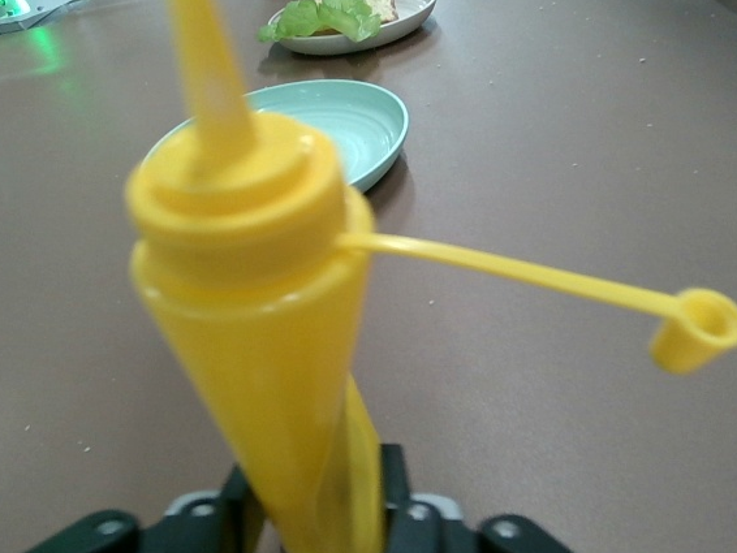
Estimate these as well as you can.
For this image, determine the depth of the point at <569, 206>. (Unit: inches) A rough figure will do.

12 in

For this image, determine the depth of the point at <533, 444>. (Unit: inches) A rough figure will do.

8 in

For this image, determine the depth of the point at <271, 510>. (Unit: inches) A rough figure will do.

5 in

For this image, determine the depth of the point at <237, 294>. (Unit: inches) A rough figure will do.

3 in

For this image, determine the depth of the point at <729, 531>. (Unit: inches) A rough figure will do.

6 in

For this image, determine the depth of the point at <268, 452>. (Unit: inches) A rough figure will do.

4 in

